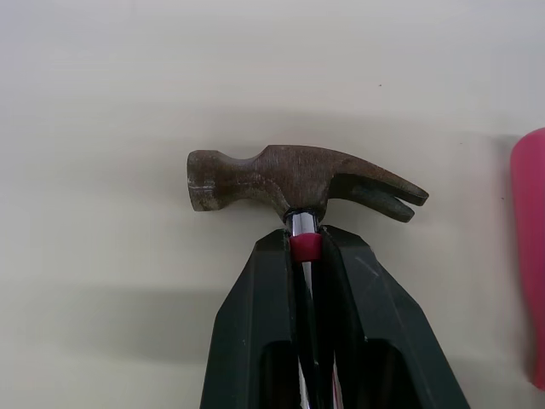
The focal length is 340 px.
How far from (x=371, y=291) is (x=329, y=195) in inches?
1.70

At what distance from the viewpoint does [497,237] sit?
114 millimetres

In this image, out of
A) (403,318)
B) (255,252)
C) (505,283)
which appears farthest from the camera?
(505,283)

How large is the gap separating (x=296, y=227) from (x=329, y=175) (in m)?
0.019

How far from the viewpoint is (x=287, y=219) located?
9.5 centimetres

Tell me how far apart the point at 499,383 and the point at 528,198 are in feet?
0.187

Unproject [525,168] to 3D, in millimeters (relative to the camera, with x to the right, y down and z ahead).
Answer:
(85, -13, 113)

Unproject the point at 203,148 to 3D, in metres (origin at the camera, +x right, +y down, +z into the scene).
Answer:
(-0.026, -0.020, 0.121)

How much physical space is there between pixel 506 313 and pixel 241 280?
8.4cm

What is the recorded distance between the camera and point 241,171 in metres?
0.100

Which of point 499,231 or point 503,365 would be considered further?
point 499,231

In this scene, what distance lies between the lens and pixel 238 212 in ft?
0.373

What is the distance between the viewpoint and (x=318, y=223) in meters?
0.094

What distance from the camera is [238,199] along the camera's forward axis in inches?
4.18

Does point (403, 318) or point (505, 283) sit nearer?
point (403, 318)

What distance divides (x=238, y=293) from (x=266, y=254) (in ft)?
0.042

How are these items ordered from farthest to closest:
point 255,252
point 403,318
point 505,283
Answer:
1. point 505,283
2. point 255,252
3. point 403,318

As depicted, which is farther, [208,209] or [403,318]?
[208,209]

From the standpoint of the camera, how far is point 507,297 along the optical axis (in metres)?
0.104

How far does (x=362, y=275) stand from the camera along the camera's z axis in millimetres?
69

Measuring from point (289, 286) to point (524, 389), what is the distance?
3.07 inches

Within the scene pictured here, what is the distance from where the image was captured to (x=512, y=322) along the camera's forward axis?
0.101 meters

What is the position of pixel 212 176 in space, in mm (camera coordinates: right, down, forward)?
(-19, -8, 99)
